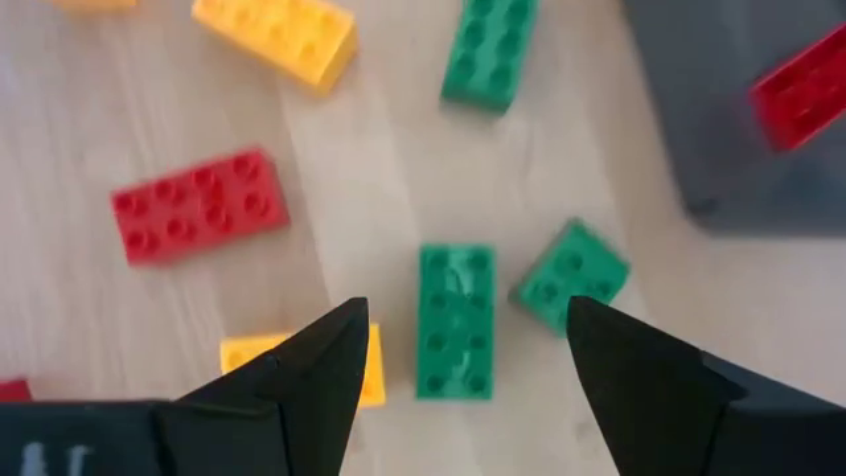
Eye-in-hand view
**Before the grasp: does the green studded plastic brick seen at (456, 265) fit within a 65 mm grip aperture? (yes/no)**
Yes

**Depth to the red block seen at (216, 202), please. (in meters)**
0.171 m

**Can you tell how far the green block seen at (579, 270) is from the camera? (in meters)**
0.176 m

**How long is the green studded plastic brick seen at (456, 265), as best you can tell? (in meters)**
0.060 m

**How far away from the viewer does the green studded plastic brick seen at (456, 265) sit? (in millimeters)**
174 mm

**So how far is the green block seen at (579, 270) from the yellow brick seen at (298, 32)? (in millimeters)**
153 mm

